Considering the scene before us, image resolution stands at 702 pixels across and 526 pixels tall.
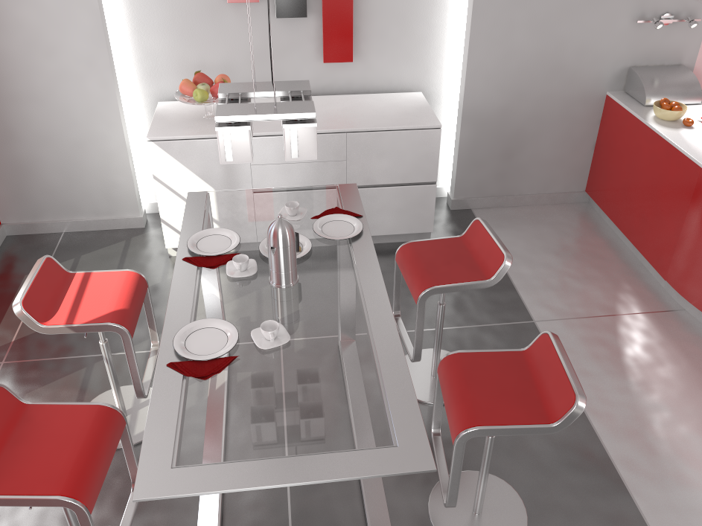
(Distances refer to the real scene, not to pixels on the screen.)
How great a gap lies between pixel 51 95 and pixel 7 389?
8.27ft

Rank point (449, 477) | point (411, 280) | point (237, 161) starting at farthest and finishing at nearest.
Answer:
point (411, 280), point (449, 477), point (237, 161)

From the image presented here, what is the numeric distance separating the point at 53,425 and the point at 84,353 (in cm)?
148

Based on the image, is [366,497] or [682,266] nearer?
[366,497]

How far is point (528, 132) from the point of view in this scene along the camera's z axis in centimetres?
474

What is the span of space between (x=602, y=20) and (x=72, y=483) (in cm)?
411

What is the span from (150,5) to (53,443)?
118 inches

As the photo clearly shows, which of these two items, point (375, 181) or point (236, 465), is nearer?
point (236, 465)

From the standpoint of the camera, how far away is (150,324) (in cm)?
320

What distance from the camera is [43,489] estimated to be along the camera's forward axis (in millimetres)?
2037

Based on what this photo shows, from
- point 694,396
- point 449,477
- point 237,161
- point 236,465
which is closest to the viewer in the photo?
point 236,465

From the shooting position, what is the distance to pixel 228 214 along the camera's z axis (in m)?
2.93

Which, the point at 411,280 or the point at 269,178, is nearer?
the point at 411,280

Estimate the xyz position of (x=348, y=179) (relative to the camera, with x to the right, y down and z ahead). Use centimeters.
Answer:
(-1, -54, 425)

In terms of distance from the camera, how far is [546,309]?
3.99m

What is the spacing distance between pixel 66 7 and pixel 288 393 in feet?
10.1

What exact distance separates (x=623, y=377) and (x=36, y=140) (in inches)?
153

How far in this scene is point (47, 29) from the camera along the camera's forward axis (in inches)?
156

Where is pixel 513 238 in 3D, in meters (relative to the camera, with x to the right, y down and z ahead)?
(1.15, -0.17, 4.67)

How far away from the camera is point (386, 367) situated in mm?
2114

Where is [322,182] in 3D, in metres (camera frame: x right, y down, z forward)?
(-0.18, -0.52, 4.24)

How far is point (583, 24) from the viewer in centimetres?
435

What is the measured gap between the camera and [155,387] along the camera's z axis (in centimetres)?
204
